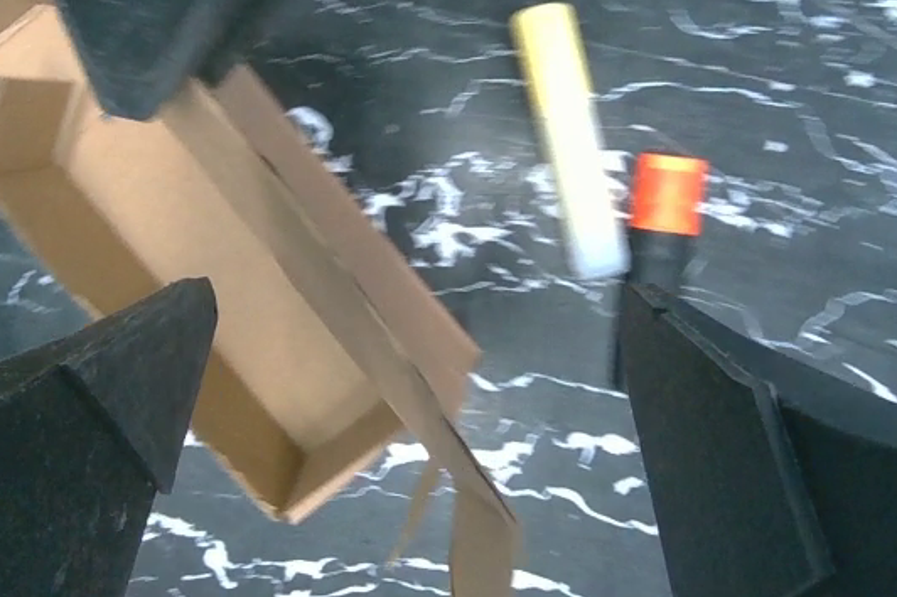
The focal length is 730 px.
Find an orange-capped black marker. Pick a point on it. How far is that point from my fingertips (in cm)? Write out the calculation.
Where the fingertips would meet: pixel (411, 296), depth ≈ 14.9 cm
Orange-capped black marker: pixel (670, 177), depth ≈ 31.0 cm
Forward = object depth − fingertip depth = 31.0 − 14.9 = 16.1 cm
Right of the fingertips ≈ 10.1 cm
Down from the fingertips ≈ -3.1 cm
Straight-line distance = √(forward² + right² + down²) = √(16.1² + 10.1² + (-3.1)²) = 19.3 cm
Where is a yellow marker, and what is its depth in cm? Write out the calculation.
Pixel: (545, 24)
Opposite edges: (539, 5), (606, 275)
Apparent size = √((606 − 539)² + (275 − 5)²) = 278 px
True size ≈ 11.7 cm
Depth = focal length × true size / apparent size = 730 × 11.7 / 278 = 30.7 cm
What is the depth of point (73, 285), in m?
0.277
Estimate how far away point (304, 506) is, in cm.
27.8
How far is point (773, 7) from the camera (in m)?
0.325
